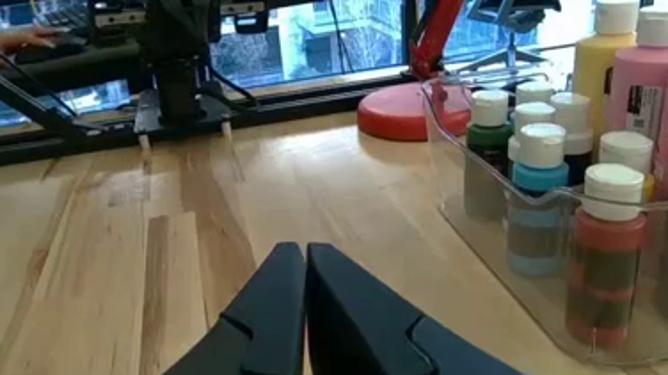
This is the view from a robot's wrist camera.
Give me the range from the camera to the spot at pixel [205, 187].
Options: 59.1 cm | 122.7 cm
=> 59.1 cm
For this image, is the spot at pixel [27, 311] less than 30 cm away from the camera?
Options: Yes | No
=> No
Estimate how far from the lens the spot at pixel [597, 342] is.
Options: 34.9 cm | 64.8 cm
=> 34.9 cm
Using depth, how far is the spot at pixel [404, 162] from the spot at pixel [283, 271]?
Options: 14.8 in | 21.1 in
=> 21.1 in
